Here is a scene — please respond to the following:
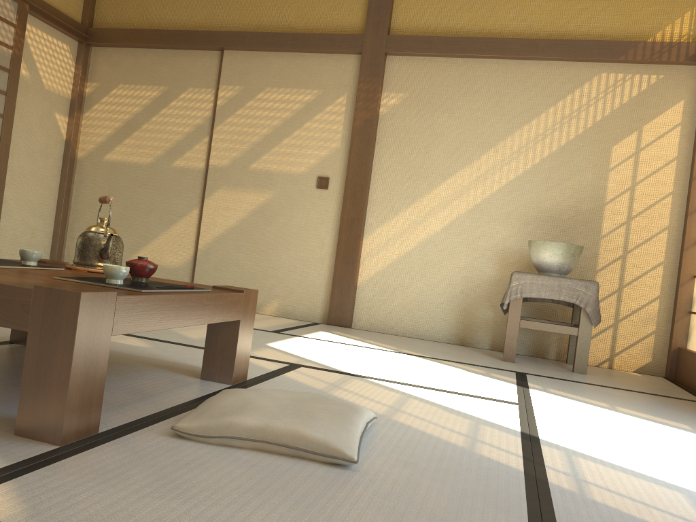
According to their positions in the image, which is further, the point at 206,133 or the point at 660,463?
the point at 206,133

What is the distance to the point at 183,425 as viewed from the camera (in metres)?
1.52

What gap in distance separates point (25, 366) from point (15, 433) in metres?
0.16

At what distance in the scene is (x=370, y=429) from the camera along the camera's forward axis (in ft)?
6.01

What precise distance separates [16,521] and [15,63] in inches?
188

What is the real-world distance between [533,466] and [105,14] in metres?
5.59

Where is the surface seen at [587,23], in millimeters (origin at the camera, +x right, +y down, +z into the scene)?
(1788, -1773, 4499)

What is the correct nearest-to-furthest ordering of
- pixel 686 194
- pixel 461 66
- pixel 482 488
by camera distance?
pixel 482 488 < pixel 686 194 < pixel 461 66

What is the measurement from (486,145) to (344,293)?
5.26 ft

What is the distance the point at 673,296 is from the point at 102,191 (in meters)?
4.83

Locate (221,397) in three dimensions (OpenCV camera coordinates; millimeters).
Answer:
(-350, 378, 1673)

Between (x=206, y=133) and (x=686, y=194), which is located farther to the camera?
(x=206, y=133)

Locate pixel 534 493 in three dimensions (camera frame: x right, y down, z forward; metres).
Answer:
(0.45, 0.56, 1.45)

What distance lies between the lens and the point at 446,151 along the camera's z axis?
15.5 ft

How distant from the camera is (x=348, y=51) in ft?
16.1

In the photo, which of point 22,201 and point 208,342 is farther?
point 22,201

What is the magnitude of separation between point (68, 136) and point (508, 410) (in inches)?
190

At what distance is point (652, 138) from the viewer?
435 centimetres

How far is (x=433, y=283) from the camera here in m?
4.71

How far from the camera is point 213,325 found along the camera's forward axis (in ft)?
7.30

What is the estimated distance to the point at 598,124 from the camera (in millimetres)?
4449

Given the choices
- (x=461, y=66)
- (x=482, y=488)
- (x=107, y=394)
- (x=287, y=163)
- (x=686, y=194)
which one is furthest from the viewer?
(x=287, y=163)

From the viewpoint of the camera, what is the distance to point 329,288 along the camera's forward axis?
493 cm
